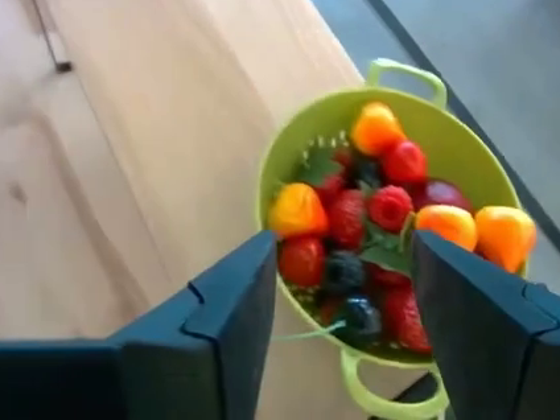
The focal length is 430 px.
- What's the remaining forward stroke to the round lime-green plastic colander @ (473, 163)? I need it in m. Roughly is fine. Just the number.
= 0.16
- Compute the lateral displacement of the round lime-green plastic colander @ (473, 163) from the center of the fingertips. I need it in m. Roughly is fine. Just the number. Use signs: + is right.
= 0.09
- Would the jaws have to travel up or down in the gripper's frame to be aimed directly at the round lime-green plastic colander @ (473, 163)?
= down
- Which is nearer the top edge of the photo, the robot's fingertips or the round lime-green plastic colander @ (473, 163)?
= the round lime-green plastic colander @ (473, 163)
